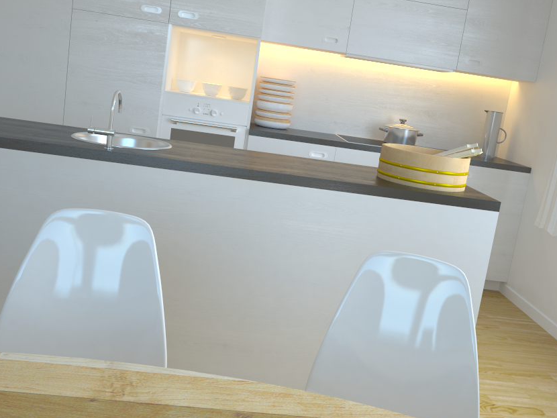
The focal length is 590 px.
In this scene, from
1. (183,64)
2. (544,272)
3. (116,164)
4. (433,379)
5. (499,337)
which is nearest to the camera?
(433,379)

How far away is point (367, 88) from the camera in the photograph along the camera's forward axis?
4.53 metres

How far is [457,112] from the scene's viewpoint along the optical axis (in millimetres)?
4605

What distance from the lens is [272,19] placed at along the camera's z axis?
13.1 feet

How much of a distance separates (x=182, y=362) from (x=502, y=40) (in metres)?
3.19

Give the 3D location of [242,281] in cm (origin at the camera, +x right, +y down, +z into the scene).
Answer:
(-14, 28, 230)

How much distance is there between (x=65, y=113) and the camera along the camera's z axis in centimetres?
388

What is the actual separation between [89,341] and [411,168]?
4.58 feet

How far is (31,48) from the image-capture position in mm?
3780

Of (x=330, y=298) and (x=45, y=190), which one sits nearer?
(x=45, y=190)

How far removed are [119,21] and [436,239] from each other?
101 inches

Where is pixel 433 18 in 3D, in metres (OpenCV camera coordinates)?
(1.08, -1.33, 4.06)

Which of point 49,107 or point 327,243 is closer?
point 327,243

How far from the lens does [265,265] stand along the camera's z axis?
2.29 metres

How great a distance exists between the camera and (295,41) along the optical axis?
4.05 metres

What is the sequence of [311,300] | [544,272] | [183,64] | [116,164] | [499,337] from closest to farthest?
[116,164], [311,300], [499,337], [544,272], [183,64]

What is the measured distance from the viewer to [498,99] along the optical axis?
4.60 metres

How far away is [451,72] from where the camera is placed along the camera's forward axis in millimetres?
4210

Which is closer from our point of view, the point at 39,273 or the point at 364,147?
the point at 39,273

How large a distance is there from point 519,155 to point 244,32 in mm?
2196

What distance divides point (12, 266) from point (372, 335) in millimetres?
1419

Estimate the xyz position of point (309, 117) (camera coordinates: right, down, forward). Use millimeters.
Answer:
(236, -709, 4552)

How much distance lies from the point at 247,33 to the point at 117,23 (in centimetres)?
82
